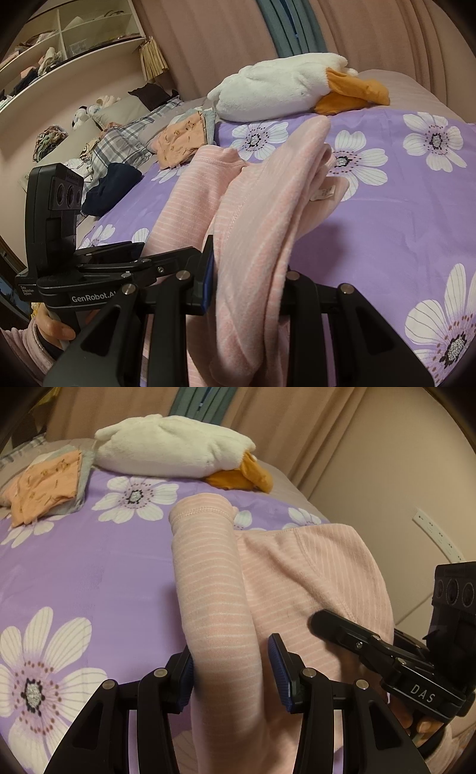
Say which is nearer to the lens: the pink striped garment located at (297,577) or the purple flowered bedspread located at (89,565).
The pink striped garment.

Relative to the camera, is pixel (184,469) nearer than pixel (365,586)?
No.

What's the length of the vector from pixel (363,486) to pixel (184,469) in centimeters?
Approximately 119.6 cm.

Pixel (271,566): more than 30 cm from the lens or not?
No.

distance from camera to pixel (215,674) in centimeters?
Approximately 8.2 cm.

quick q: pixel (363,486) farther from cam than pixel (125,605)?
Yes.

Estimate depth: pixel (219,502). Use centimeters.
Approximately 12.9 cm.

